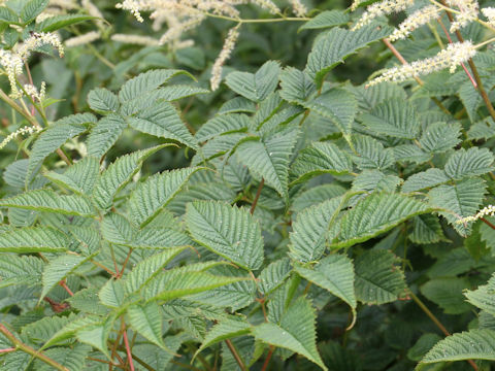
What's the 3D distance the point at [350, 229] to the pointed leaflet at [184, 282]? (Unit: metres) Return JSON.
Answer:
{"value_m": 0.14}
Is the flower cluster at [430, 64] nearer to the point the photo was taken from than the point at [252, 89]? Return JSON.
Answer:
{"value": true}
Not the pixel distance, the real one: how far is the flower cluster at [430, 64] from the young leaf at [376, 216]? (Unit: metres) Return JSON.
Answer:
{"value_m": 0.16}
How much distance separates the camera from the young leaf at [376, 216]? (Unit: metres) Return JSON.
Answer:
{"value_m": 0.65}
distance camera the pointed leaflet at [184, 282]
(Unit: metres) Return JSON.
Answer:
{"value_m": 0.60}
